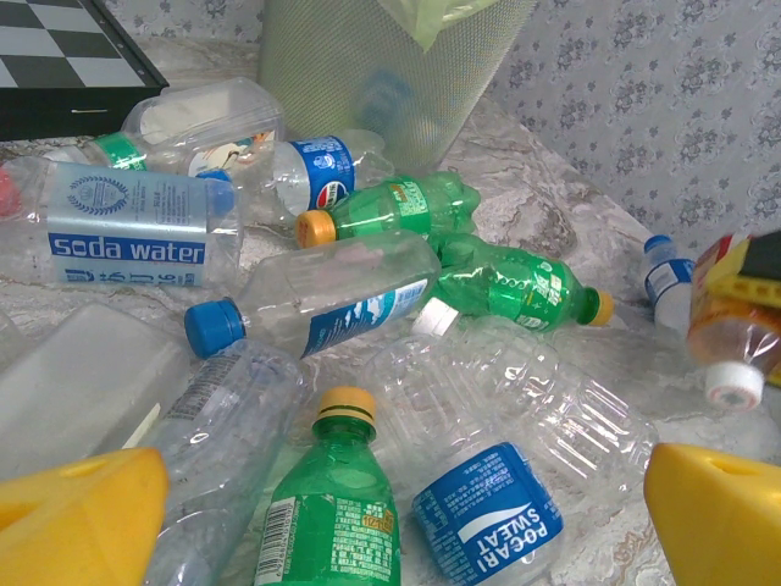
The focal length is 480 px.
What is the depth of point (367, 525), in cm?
19.0
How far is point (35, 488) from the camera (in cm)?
7.3
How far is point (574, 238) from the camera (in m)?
0.535
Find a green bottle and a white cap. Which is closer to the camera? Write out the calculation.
Green bottle: at (330, 507), depth: about 19.1 cm
White cap: at (735, 383), depth: about 29.5 cm
Comparison: 19.1 < 29.5
Closer to the camera: green bottle
